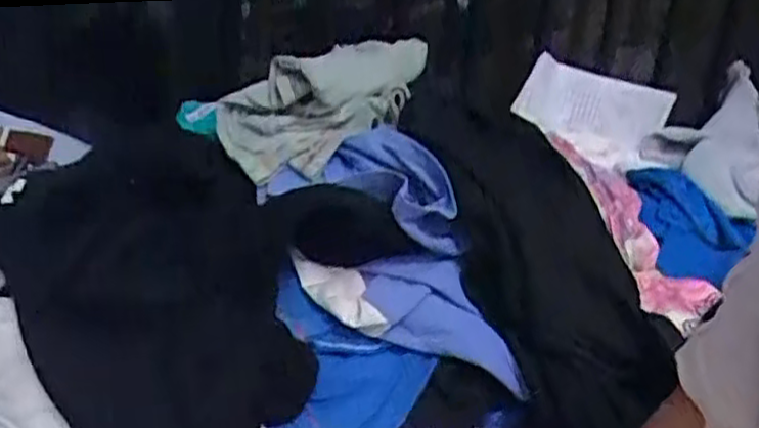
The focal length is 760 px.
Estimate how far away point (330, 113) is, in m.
0.715
